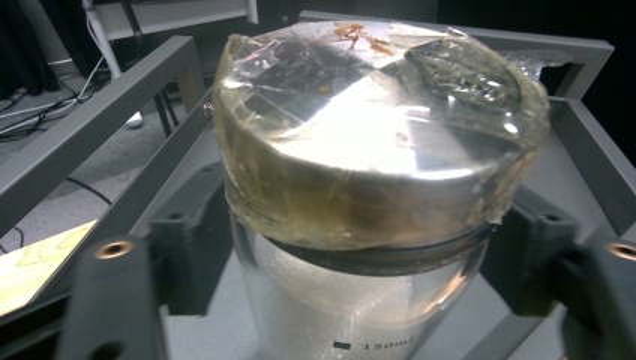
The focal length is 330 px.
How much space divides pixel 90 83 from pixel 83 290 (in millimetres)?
2245

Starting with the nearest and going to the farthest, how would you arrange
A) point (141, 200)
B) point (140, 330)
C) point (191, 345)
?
point (140, 330) → point (191, 345) → point (141, 200)

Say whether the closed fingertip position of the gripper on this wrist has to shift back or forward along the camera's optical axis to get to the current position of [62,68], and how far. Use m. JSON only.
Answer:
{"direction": "forward", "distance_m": 1.802}

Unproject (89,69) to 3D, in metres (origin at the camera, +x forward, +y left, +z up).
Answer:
(1.839, 1.304, 0.630)

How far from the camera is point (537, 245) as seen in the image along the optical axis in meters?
0.075

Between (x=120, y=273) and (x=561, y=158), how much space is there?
32.3 centimetres

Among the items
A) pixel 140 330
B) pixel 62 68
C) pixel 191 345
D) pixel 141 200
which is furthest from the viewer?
pixel 62 68

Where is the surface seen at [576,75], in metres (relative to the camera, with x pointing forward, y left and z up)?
(0.277, -0.222, 0.090)

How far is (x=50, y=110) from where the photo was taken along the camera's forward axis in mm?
1706

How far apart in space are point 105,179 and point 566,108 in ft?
5.030

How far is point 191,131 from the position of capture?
26.9cm

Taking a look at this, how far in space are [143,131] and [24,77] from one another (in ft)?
2.731

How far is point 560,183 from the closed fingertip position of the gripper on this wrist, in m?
0.228

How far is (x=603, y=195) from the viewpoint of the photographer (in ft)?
0.742

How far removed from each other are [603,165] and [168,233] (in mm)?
282

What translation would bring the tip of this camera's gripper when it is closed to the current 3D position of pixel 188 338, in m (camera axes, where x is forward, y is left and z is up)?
(0.056, 0.077, -0.080)

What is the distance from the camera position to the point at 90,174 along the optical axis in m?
1.360

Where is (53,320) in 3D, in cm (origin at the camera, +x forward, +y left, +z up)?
(6.5, 5.3, -2.8)

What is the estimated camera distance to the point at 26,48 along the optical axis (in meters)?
1.744

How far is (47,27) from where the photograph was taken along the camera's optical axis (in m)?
1.804

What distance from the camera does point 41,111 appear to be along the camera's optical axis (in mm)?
1689

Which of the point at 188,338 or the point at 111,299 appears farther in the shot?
the point at 188,338

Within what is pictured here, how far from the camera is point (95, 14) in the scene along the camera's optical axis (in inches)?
58.67

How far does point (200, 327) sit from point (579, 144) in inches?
11.96

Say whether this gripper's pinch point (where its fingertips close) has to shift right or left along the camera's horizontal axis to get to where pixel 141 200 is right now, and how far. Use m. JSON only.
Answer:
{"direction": "left", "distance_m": 0.129}

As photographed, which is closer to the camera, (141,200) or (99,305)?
(99,305)

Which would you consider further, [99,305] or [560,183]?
[560,183]
